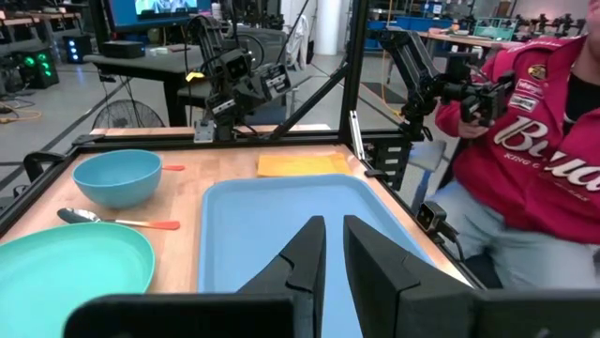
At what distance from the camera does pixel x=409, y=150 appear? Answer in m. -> approx. 1.007m
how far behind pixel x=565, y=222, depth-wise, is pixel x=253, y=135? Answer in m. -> approx. 0.244m
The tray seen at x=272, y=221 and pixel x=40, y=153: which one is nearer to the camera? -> the tray seen at x=272, y=221
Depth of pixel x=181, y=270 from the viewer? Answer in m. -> approx. 0.459m
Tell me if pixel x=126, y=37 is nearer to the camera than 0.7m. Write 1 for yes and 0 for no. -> 0
